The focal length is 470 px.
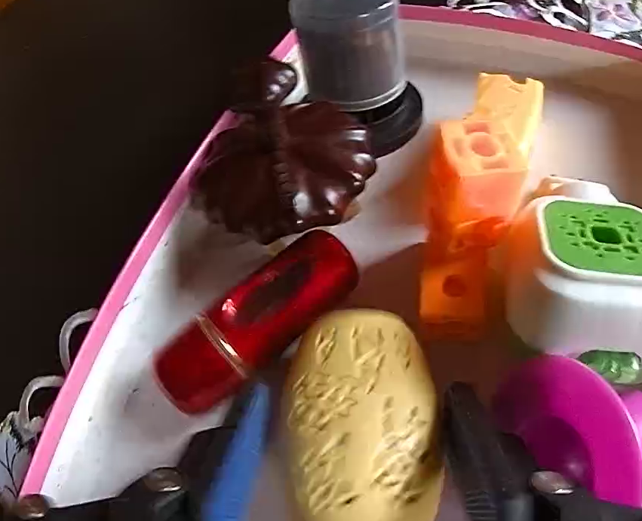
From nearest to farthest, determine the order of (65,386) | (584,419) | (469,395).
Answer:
1. (584,419)
2. (469,395)
3. (65,386)

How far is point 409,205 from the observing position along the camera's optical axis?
177mm

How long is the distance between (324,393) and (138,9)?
15.23 inches

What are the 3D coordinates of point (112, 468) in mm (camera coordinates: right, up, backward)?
(-75, -72, -140)

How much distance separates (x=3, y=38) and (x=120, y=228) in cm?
45.1

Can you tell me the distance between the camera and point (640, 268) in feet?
0.310

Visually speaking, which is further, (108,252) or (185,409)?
(108,252)

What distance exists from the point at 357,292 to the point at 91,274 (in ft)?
0.397

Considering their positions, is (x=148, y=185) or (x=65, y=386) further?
(x=148, y=185)

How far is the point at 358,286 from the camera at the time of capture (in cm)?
16.2

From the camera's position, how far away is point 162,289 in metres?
0.166

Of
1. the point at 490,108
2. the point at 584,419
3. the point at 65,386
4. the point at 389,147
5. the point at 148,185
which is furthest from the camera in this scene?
the point at 148,185

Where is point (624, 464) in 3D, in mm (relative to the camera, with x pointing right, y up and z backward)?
(61, -42, -73)

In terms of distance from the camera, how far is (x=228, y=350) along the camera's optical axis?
13.4cm

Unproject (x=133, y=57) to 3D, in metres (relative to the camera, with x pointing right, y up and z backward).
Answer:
(-0.138, 0.147, -0.296)

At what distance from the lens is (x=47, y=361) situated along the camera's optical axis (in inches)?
6.75

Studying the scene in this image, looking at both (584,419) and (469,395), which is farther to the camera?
(469,395)

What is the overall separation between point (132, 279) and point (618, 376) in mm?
149

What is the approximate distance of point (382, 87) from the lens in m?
0.176

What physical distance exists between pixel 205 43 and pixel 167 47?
0.032 m

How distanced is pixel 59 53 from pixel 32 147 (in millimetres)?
139

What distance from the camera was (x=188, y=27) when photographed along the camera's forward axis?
30.5 cm

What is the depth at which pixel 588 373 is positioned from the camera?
8.9cm
